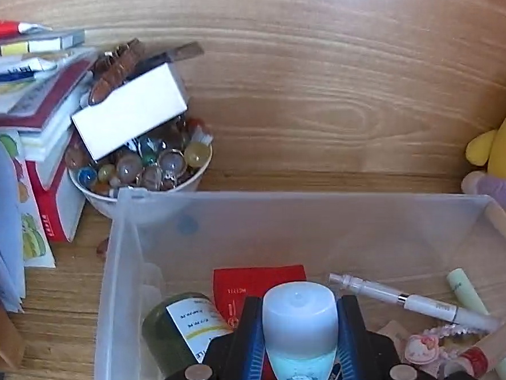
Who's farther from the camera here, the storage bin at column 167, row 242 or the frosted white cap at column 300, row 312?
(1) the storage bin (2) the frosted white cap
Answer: 1
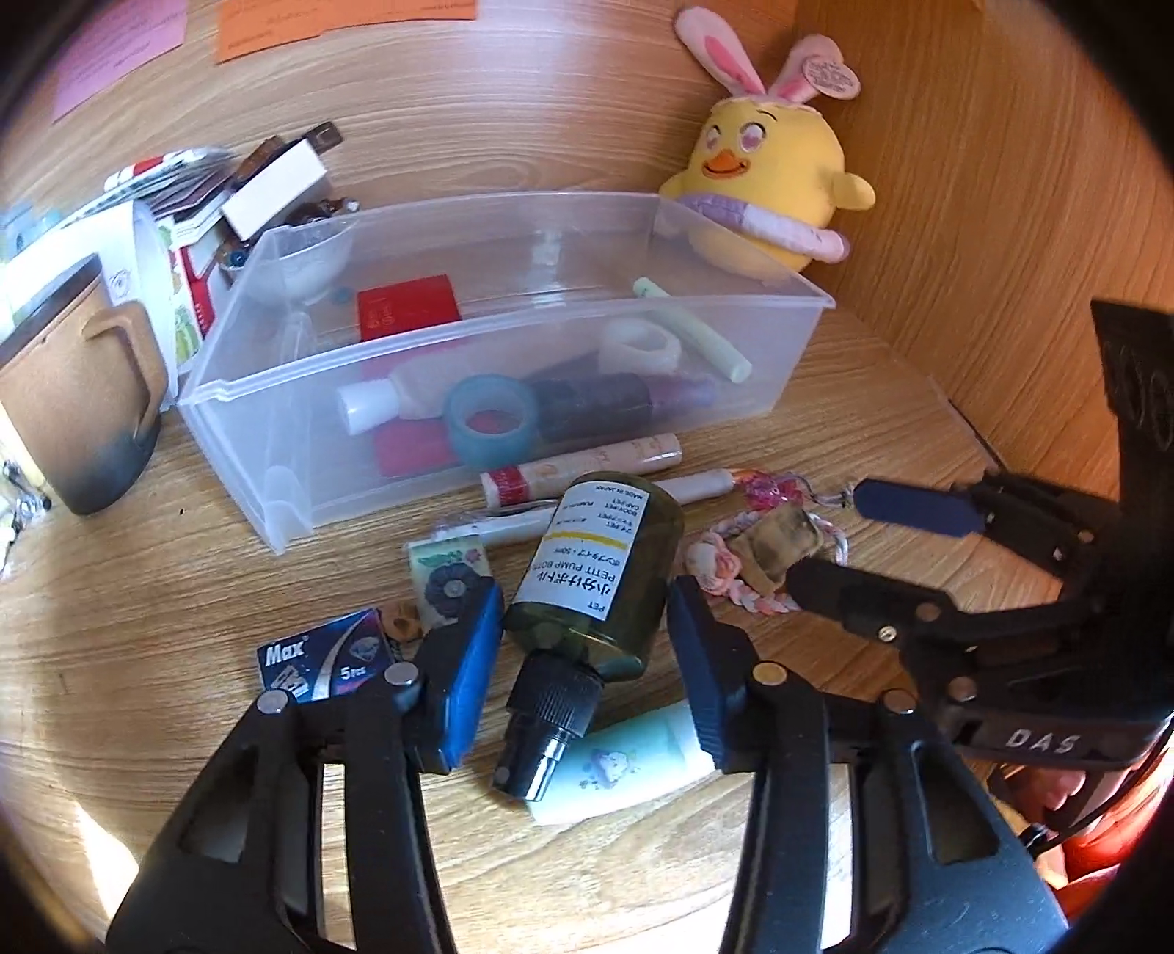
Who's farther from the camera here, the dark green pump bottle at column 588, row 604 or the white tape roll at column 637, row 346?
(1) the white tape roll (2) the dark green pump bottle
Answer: 1
